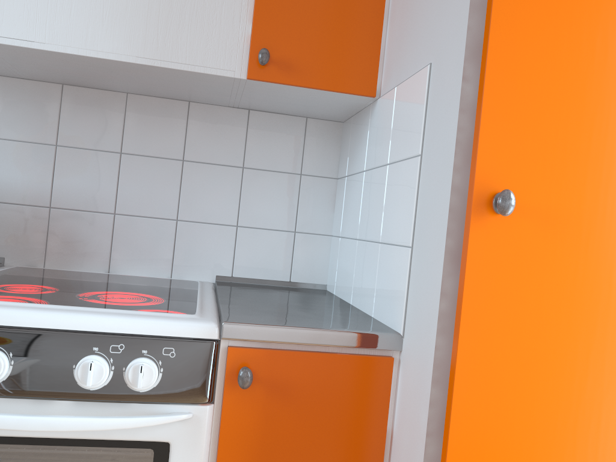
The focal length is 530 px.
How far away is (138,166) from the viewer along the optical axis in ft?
5.36

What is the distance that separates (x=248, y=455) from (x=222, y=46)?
942 millimetres

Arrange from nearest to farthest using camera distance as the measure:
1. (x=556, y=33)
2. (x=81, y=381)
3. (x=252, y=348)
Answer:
(x=556, y=33) < (x=81, y=381) < (x=252, y=348)

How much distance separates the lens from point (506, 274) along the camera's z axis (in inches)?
32.6

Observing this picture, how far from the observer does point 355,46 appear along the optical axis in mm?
1370

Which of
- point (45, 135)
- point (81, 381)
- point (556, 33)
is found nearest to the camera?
point (556, 33)

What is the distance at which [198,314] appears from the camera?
1.07m

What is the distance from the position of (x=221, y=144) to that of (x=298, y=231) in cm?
37

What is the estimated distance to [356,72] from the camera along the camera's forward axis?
1.37 metres

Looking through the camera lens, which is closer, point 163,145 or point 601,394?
point 601,394

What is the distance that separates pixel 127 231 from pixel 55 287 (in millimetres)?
421

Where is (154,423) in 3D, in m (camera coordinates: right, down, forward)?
(-0.25, 0.36, 0.97)

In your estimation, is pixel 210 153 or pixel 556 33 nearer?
pixel 556 33

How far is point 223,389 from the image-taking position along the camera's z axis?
3.38 feet

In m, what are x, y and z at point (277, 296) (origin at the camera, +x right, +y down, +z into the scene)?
(-0.04, 0.19, 1.46)

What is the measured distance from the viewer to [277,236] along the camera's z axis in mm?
1707

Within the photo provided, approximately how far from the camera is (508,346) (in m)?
0.83

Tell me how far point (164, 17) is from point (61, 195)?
2.09 ft

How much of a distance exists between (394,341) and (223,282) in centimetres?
72

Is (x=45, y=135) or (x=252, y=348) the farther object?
(x=45, y=135)

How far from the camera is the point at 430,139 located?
1.04m

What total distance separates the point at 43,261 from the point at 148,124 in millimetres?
519

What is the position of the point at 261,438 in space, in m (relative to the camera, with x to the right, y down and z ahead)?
(-0.06, 0.41, 1.03)
